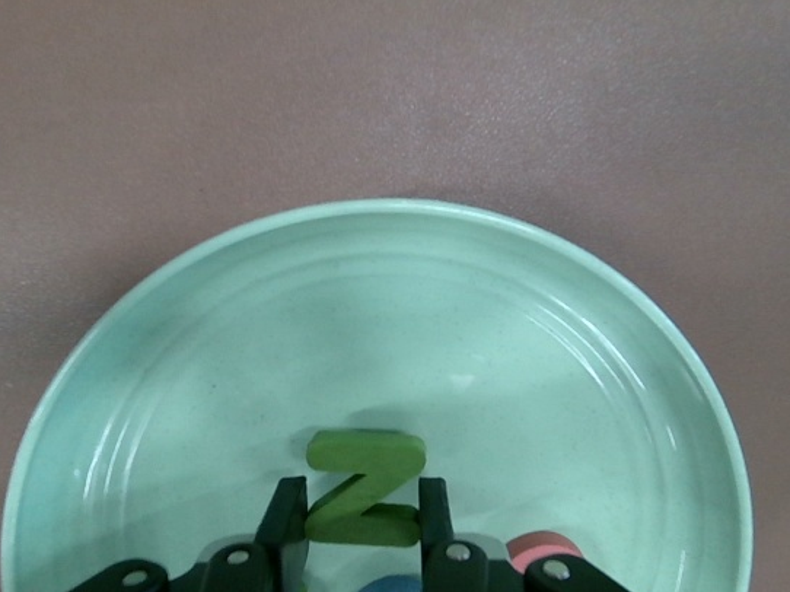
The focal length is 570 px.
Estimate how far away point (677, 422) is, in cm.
15.4
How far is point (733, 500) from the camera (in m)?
0.149
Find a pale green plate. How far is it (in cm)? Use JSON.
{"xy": [368, 215], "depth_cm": 13.6}
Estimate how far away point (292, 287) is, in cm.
15.5
